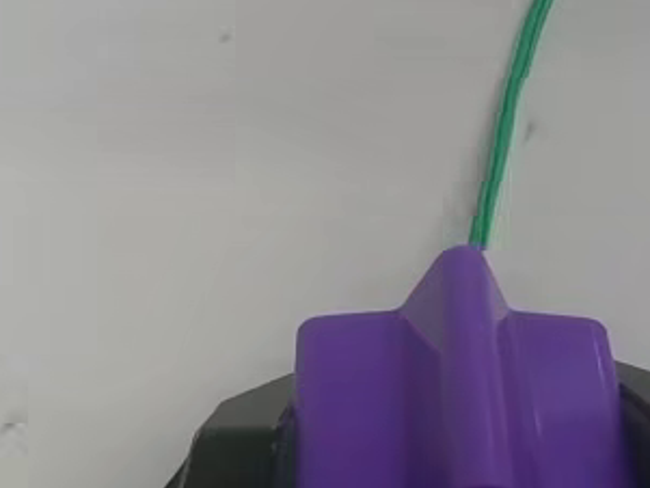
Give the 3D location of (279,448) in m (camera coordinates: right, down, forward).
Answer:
(-0.004, 0.018, 0.074)

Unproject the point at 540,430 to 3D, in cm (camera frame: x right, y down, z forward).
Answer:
(1.9, 1.7, 7.4)

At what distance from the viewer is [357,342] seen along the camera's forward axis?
84mm

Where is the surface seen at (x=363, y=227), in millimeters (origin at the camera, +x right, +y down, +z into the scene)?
(5, -2, 119)

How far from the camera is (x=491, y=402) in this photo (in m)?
0.069

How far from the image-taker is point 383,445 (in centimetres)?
7.5

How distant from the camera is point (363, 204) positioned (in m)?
0.121

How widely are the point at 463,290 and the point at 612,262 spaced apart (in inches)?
1.69

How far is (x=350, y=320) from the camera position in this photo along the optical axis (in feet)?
0.283

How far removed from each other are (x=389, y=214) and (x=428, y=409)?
0.050m

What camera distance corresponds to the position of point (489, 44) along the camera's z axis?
0.439 feet

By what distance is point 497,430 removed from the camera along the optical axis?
67mm

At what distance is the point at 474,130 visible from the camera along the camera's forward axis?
125mm

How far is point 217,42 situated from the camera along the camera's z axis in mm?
143

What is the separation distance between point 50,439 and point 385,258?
49 millimetres
